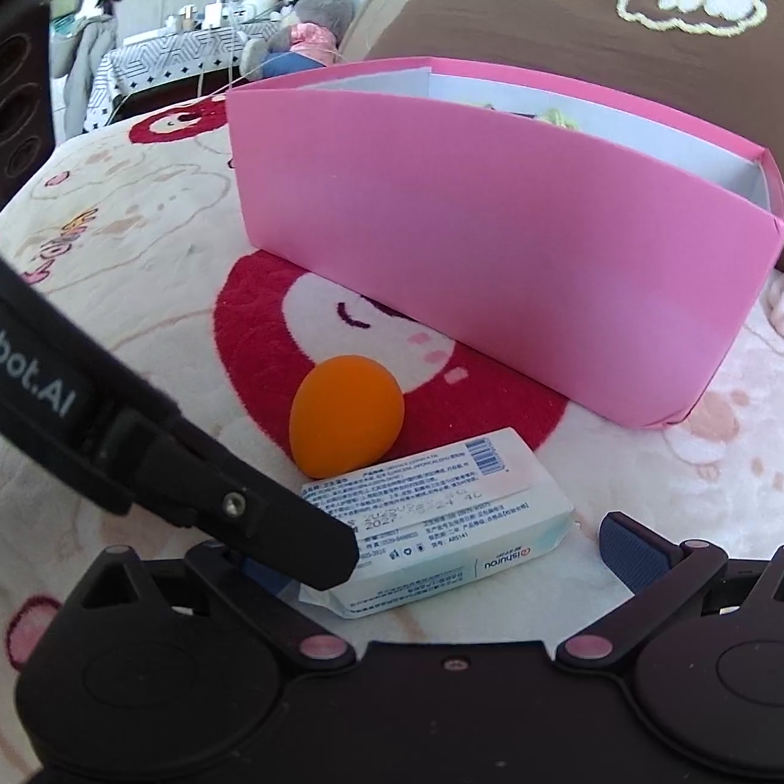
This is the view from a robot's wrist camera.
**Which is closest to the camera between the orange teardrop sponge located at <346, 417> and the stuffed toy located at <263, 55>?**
The orange teardrop sponge

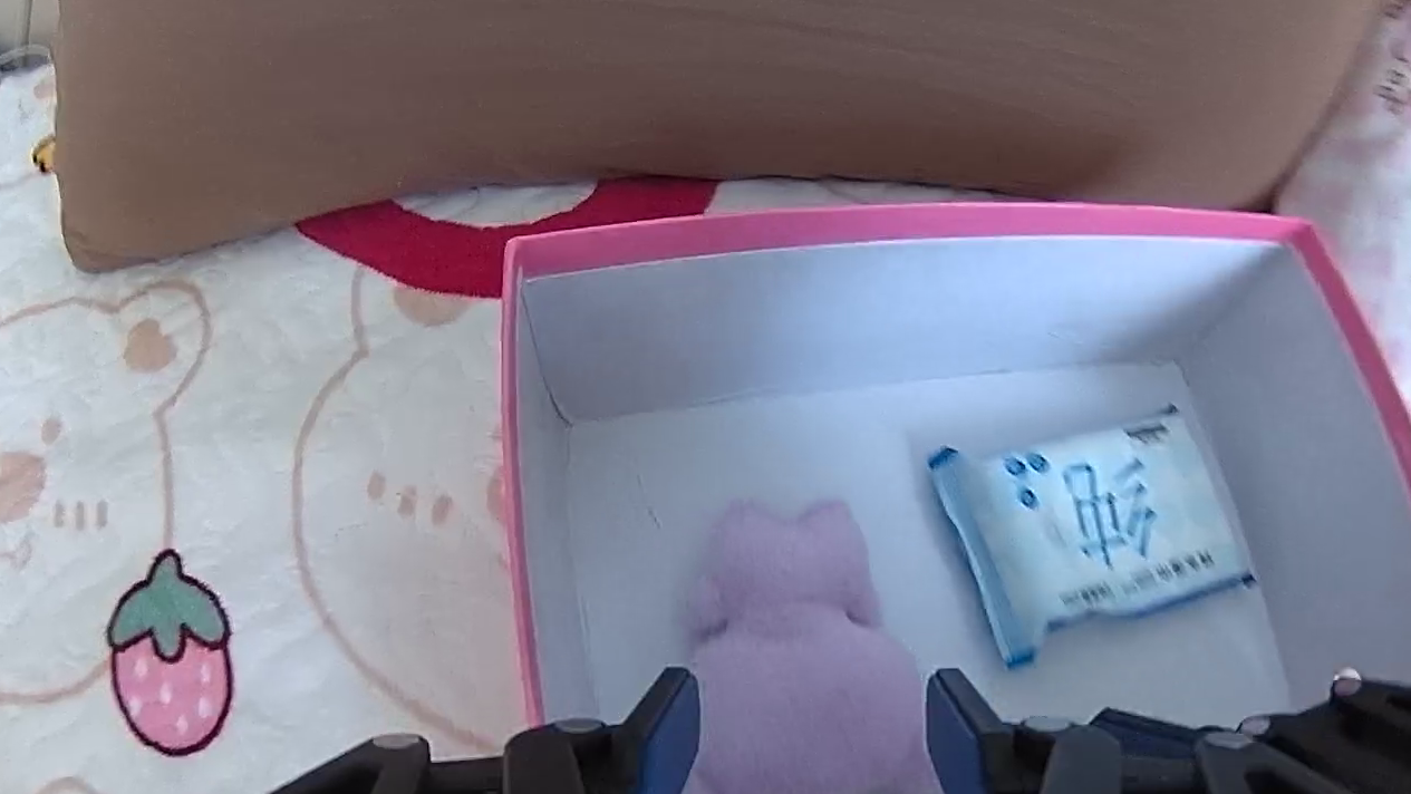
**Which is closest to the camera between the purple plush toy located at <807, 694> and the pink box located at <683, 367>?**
The purple plush toy

